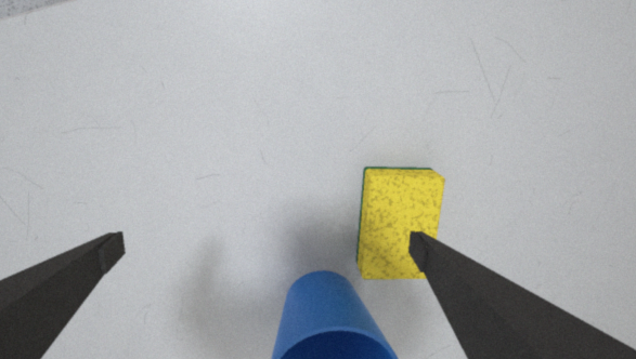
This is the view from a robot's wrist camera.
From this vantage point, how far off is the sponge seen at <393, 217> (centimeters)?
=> 27.2 centimeters.
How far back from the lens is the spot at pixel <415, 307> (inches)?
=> 13.1 inches or so.
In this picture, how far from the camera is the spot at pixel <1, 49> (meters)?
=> It's about 0.233 meters away.
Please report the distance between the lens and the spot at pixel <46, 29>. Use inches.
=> Somewhere near 9.1 inches.
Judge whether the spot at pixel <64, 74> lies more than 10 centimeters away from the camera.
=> yes
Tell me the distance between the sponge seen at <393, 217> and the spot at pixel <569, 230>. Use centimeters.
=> That's roughly 17.0 centimeters.
